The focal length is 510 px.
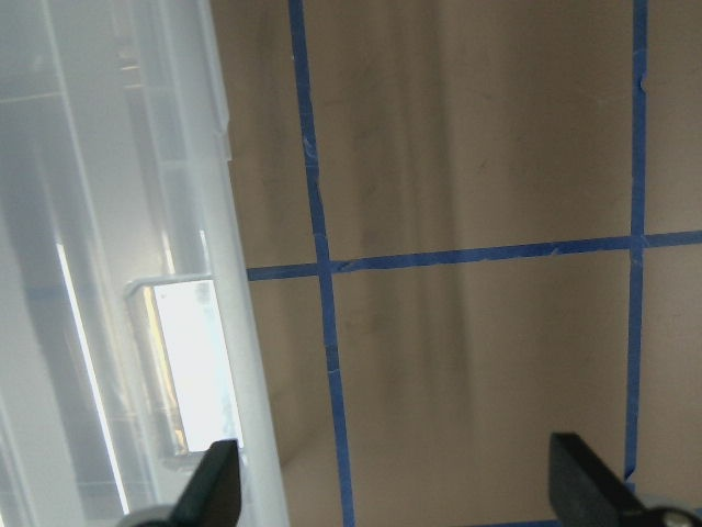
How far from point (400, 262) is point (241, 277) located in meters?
0.194

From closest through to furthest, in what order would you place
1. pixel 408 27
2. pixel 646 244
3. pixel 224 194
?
1. pixel 224 194
2. pixel 408 27
3. pixel 646 244

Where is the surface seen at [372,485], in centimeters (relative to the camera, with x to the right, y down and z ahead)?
(1.6, 18.5, 42.4)

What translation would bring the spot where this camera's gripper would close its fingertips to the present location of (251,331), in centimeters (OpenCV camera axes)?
(-5.4, -3.0, 5.2)

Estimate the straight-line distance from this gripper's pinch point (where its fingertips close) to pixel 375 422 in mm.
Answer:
262

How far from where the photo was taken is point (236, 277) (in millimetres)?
208

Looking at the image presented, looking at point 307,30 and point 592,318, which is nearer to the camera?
point 307,30

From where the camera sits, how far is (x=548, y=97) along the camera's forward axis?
360 millimetres

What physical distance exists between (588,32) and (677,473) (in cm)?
35.7

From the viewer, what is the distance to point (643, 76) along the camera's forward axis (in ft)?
1.170

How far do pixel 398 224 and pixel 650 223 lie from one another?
18.7 centimetres

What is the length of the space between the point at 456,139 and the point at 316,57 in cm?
11.5

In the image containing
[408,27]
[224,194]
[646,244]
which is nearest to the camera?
[224,194]

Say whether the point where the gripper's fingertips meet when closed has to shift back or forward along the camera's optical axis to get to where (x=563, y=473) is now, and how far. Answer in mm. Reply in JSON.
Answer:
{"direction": "back", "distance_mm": 25}

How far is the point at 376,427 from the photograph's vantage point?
413 millimetres

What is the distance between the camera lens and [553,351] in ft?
1.308

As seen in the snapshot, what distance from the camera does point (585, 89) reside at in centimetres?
35.9

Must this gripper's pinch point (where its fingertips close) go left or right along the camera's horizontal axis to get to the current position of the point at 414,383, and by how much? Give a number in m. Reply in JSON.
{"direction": "right", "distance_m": 0.036}

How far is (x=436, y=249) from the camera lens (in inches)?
15.09

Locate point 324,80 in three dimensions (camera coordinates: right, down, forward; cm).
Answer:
(-2.1, -12.9, 35.9)

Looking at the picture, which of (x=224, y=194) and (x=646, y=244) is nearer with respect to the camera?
(x=224, y=194)

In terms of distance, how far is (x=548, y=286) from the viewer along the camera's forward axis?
388 mm

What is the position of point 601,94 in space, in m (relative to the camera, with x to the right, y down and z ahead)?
(0.175, -0.119, 0.360)

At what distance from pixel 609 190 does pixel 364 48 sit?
20.4 cm

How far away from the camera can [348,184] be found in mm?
374

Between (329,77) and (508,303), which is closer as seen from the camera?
(329,77)

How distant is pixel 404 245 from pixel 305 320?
0.313 feet
